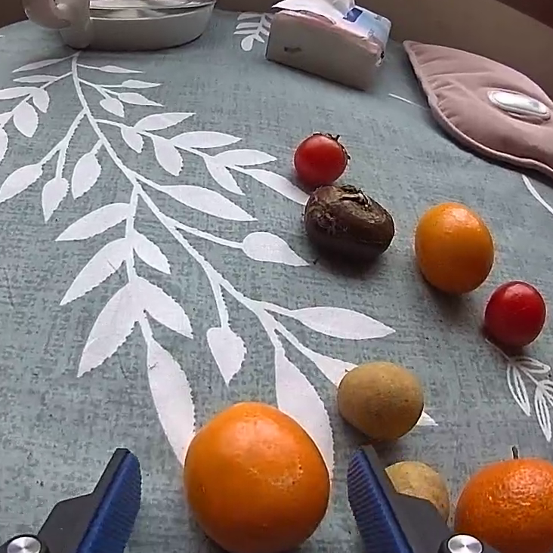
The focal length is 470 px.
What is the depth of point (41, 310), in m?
0.160
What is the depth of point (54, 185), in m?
0.201
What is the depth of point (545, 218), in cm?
26.8
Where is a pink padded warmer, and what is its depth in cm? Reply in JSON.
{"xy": [456, 79], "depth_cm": 33.8}
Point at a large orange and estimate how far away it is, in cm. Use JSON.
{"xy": [254, 471], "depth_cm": 10.6}
